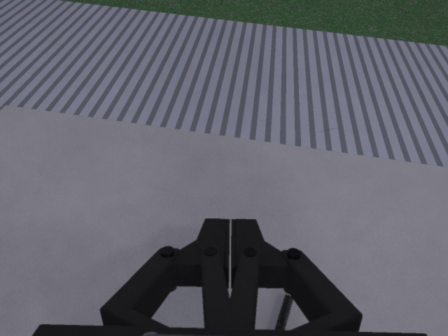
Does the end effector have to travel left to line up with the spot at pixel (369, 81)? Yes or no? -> no
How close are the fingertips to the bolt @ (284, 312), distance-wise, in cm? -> Around 5.5 cm, I'd say.
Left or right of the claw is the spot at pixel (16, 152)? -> Left, as far as I can tell.
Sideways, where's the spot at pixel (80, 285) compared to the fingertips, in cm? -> 7.9 cm to the left, roughly.
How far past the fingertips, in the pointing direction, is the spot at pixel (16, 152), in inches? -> Estimated 3.2 in.
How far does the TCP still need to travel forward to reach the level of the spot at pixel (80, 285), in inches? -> About 0.3 in along the axis.
